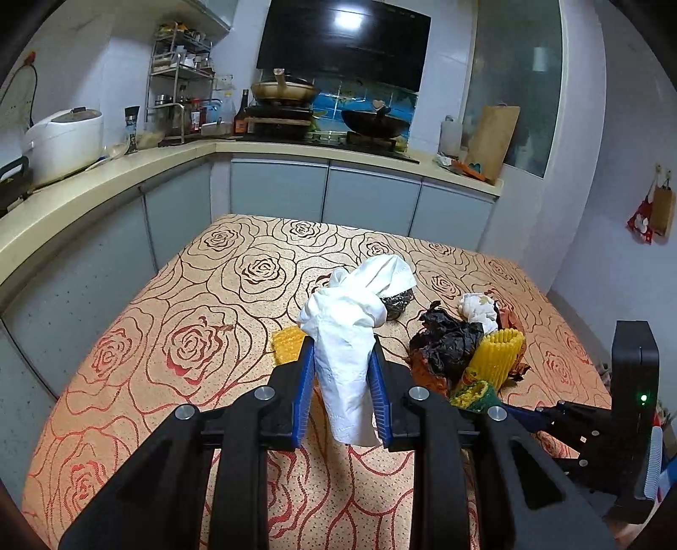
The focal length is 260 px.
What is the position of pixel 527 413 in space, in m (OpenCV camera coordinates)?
(0.150, 0.105, 0.146)

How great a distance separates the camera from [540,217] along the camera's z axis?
2.389ft

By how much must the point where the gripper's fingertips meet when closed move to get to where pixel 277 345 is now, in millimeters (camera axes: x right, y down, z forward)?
(-51, 19, 81)

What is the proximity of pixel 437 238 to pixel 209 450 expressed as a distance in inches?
44.26

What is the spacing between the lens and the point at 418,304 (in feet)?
1.04

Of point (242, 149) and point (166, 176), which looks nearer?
point (166, 176)

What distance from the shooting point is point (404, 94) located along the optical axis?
1.15 meters

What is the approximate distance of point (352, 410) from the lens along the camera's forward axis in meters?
0.10

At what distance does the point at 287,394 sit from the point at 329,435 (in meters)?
0.11

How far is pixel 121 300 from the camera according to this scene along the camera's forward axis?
0.40m

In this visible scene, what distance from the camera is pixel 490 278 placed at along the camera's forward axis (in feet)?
1.37

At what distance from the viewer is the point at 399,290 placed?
13.4 centimetres

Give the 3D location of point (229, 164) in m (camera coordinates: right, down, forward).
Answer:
(-0.400, -0.426, 0.829)

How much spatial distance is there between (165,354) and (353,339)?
0.19 m

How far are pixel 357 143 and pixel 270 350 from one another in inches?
43.78

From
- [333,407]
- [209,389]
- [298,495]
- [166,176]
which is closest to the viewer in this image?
[333,407]

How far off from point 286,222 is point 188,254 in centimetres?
19.3

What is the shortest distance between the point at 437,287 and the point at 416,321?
9.7 centimetres

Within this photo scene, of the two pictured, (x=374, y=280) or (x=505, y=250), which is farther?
(x=505, y=250)

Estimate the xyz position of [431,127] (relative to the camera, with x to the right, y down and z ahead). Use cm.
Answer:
(54.4, -89.1, 126.1)

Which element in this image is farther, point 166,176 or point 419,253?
point 166,176

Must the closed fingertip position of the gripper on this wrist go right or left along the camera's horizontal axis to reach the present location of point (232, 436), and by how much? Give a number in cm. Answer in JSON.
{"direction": "left", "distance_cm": 2.8}

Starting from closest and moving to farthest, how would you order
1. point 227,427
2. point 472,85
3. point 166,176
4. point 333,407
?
1. point 227,427
2. point 333,407
3. point 166,176
4. point 472,85

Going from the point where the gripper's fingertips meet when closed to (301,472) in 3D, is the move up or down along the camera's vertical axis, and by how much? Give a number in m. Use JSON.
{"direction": "down", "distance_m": 0.092}

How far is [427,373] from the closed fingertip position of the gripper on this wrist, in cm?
9.3

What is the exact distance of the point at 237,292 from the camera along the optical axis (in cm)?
28.4

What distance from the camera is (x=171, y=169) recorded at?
0.54m
